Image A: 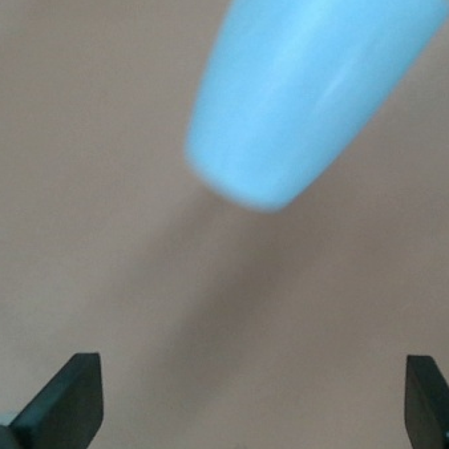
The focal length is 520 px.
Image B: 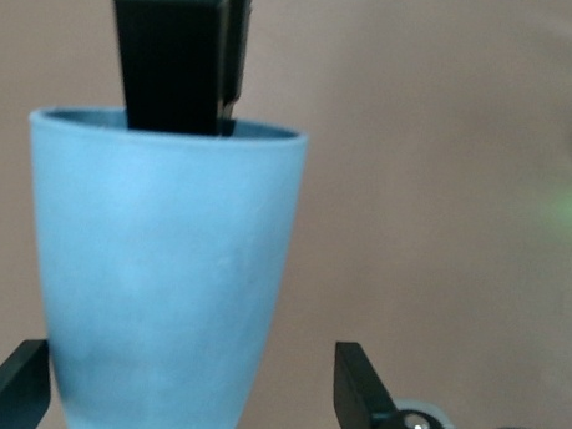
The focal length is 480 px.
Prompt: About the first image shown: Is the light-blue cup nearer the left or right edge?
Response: Right

